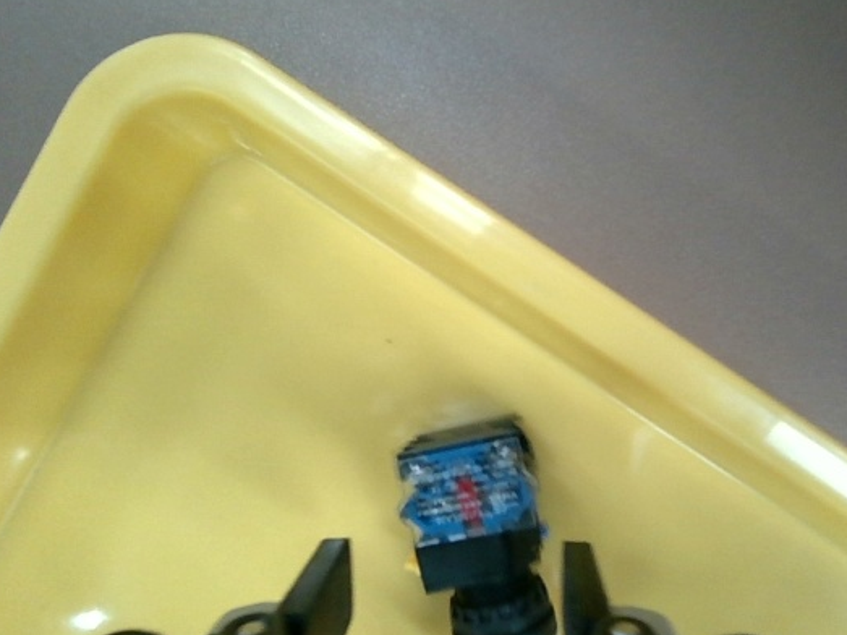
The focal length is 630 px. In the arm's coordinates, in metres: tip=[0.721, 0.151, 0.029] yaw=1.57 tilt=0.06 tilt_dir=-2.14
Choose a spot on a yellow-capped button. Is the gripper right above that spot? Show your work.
Yellow-capped button: at (473, 524)
Spot straight below the gripper: (460, 572)
Offset right in the picture ≈ 0.004 m
Offset up in the picture ≈ 0.013 m
Picture right, in the arm's axes = (cos(yaw), sin(yaw)) = (cos(1.57), sin(1.57)) = (0.001, 1.000)
Picture up, in the arm's axes = (-sin(yaw), cos(yaw)) = (-1.000, 0.001)
Move = offset right × picture right + offset up × picture up = 0.004 × (0.001, 1.000) + 0.013 × (-1.000, 0.001) = (-0.013, 0.004) m
New position = tip + move = (0.721, 0.151) + (-0.013, 0.004) = (0.708, 0.155) m
Length of the move = √((-0.013)² + 0.004²) = 0.014 m
Lined up (within 0.02 m)? 0.014 < 0.02, so yes
